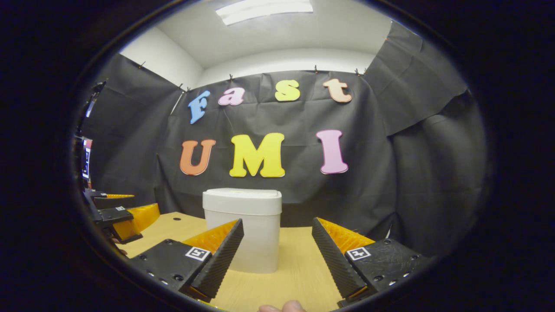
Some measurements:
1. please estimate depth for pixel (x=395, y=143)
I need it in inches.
24.3 in
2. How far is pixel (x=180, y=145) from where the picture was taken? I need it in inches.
36.3 in
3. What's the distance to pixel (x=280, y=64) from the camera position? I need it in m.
1.420 m
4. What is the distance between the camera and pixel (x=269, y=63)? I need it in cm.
144.7 cm
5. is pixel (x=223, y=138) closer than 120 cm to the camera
Yes
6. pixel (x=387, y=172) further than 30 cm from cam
Yes
